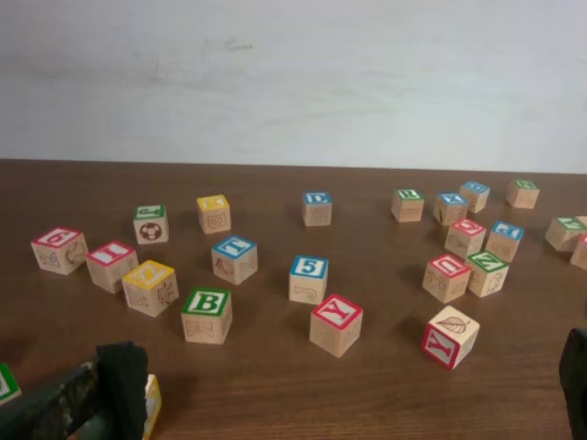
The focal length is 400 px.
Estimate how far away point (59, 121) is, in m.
0.55
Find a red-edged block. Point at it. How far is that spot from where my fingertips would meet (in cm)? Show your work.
Where the fingertips would meet: at (337, 361), depth ≈ 9.5 cm
Red-edged block: at (336, 315), depth ≈ 30.3 cm
Ahead = object depth - fingertip depth = 30.3 - 9.5 = 20.8 cm
Right of the fingertips ≈ -0.2 cm
Down from the fingertips ≈ 3.9 cm
Straight-line distance = √(ahead² + right² + down²) = √(20.8² + (-0.2)² + 3.9²) = 21.2 cm
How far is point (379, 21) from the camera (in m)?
0.53
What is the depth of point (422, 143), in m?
0.63
